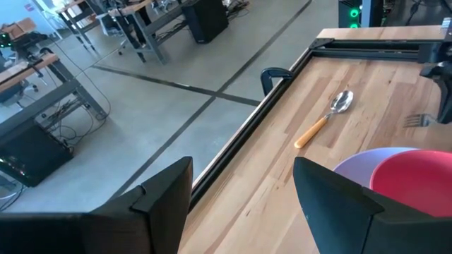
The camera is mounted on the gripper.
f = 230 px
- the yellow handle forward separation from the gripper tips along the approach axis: 36.2 cm
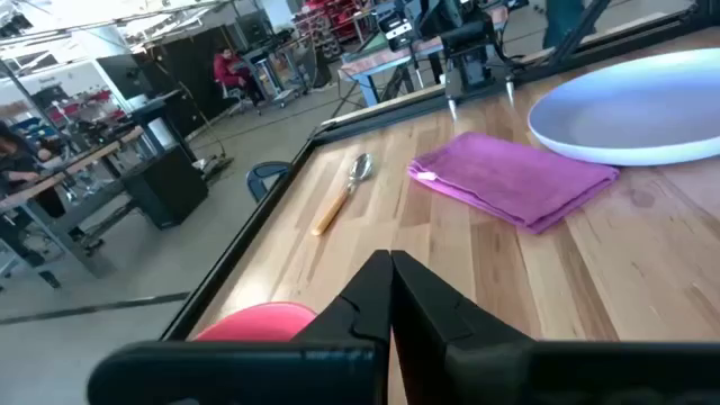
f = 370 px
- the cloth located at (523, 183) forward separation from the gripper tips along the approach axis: 28.8 cm
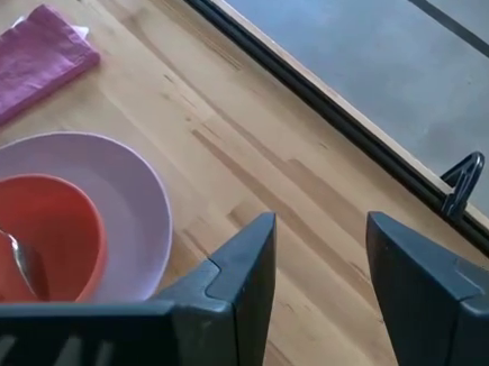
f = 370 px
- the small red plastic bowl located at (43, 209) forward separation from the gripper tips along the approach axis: 24.2 cm
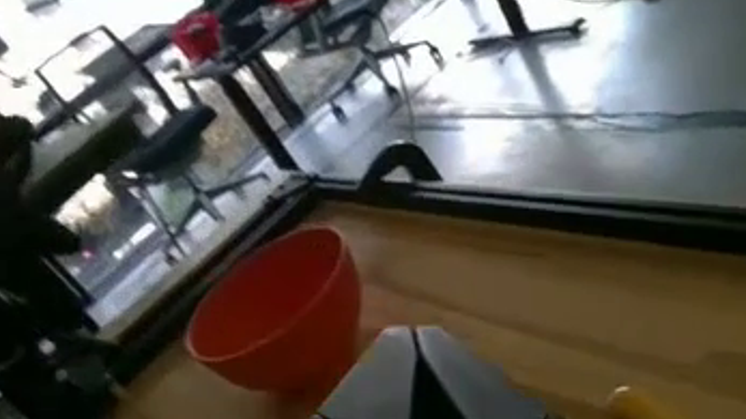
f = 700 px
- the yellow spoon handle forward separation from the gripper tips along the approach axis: 21.1 cm
